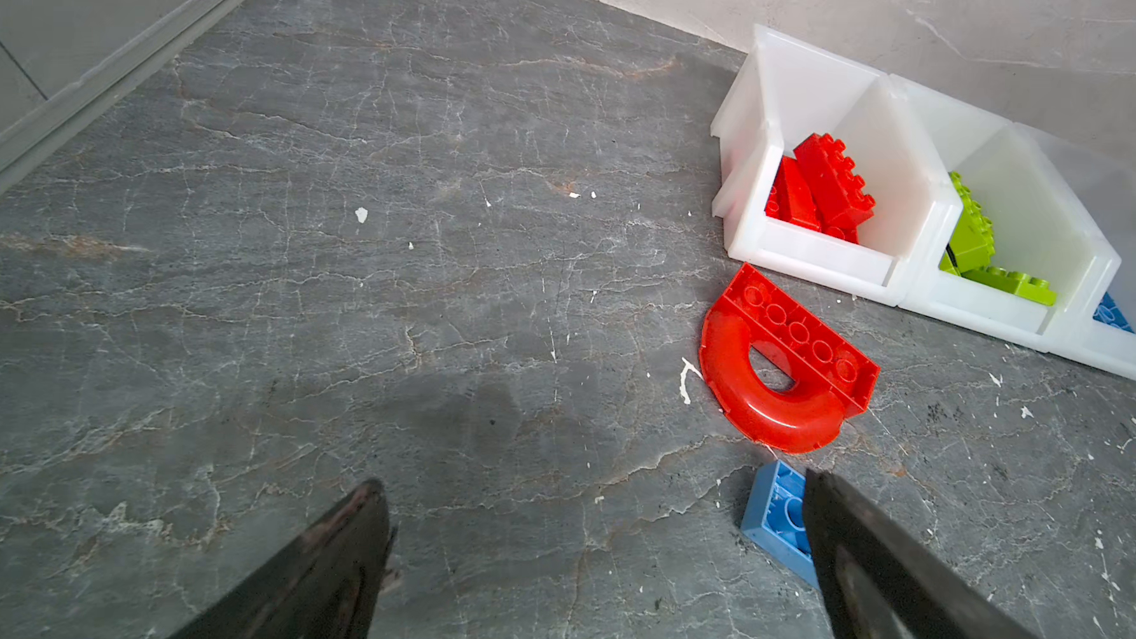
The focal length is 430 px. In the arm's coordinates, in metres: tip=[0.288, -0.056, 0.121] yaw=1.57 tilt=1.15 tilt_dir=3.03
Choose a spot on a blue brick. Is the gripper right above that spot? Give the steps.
Blue brick: pixel (775, 526)
Going straight down, the gripper lands at: (535, 569)
Offset right in the picture ≈ 0.105 m
Offset up in the picture ≈ 0.015 m
Picture right, in the arm's axes = (cos(yaw), sin(yaw)) = (cos(1.57), sin(1.57)) = (0.001, 1.000)
Picture up, in the arm's axes = (-sin(yaw), cos(yaw)) = (-1.000, 0.001)
Move = offset right × picture right + offset up × picture up = 0.105 × (0.001, 1.000) + 0.015 × (-1.000, 0.001) = (-0.015, 0.105) m
Goal = tip + move = (0.288, -0.056) + (-0.015, 0.105) = (0.273, 0.049) m
Length of the move = √((-0.015)² + 0.105²) = 0.106 m
Lined up (within 0.02 m)? 0.106 ≥ 0.02, so no
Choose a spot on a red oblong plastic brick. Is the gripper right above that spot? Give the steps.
Red oblong plastic brick: pixel (791, 420)
Going straight down, the gripper lands at: (535, 569)
Offset right in the picture ≈ 0.130 m
Offset up in the picture ≈ 0.063 m
Picture right, in the arm's axes = (cos(yaw), sin(yaw)) = (cos(1.57), sin(1.57)) = (0.001, 1.000)
Picture up, in the arm's axes = (-sin(yaw), cos(yaw)) = (-1.000, 0.001)
Move = offset right × picture right + offset up × picture up = 0.130 × (0.001, 1.000) + 0.063 × (-1.000, 0.001) = (-0.063, 0.130) m
Goal = tip + move = (0.288, -0.056) + (-0.063, 0.130) = (0.225, 0.074) m
Length of the move = √((-0.063)² + 0.130²) = 0.144 m
Lined up (within 0.02 m)? 0.144 ≥ 0.02, so no
